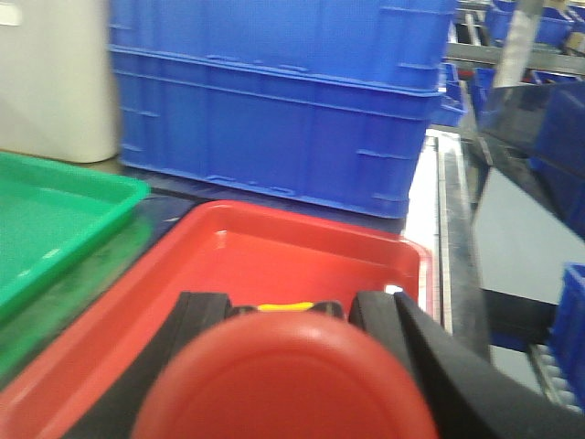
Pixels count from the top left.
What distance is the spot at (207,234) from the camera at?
50.1 centimetres
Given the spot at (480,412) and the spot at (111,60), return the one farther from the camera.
the spot at (111,60)
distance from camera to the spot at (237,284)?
44.1 centimetres
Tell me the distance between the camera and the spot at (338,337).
7.1 centimetres
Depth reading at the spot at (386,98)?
51.3 centimetres
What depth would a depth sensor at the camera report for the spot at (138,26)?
56.1 centimetres
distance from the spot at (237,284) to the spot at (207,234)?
8.6 centimetres
